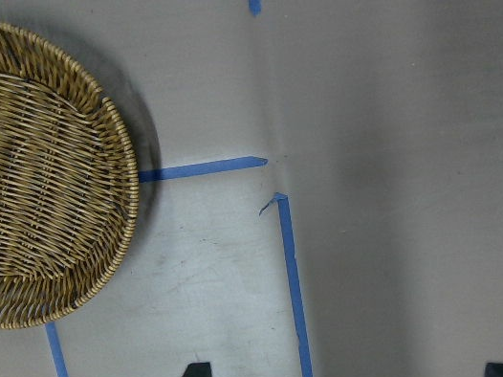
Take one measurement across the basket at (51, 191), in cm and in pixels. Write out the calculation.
Real span ≈ 20.8 cm
Edge pixels: (66, 54), (66, 314)
Span in the image = 314 − 54 = 260 px
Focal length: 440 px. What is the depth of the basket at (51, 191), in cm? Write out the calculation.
Depth = focal length × real span / span in the image = 440 × 20.8 / 260 = 35.2 cm
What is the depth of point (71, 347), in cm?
42.0
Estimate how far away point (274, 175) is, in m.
0.392
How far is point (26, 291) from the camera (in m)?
0.393
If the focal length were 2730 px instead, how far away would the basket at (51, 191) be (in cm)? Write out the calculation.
Depth = focal length × real span / span in the image = 2730 × 20.8 / 260 = 218.4 cm
